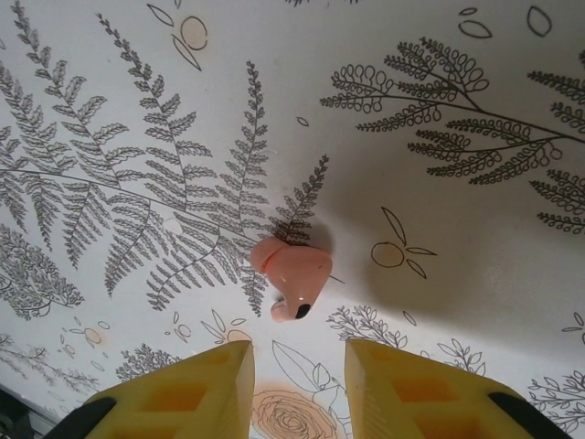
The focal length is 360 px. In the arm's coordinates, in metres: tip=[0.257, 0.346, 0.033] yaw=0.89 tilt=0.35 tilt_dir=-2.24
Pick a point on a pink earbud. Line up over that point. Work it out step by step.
Pink earbud: at (297, 269)
Spot straight below the gripper: (321, 307)
Error right in the image ≈ -0.003 m
Error up in the image ≈ 0.021 m
Image right, in the arm's axes = (cos(yaw), sin(yaw)) = (cos(0.89), sin(0.89)) = (0.629, 0.777)
Image up, in the arm's axes = (-sin(yaw), cos(yaw)) = (-0.777, 0.629)
Move = error right · image right + error up · image up = -0.003 · (0.629, 0.777) + 0.021 · (-0.777, 0.629) = (-0.018, 0.011) m
Target = tip + move = (0.257, 0.346) + (-0.018, 0.011) = (0.239, 0.357) m
Length of the move = √((-0.018)² + 0.011²) = 0.021 m
Lined up before the move (within 0.02 m)? 0.021 ≥ 0.02, so no
